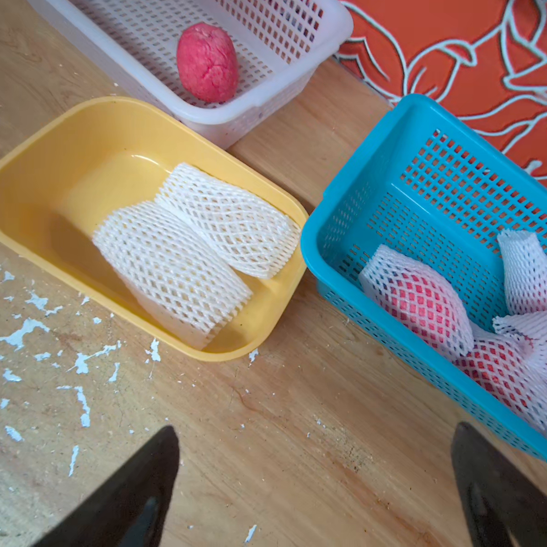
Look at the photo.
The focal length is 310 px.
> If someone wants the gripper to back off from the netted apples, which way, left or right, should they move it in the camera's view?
left
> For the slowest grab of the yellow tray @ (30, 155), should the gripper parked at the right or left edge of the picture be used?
right
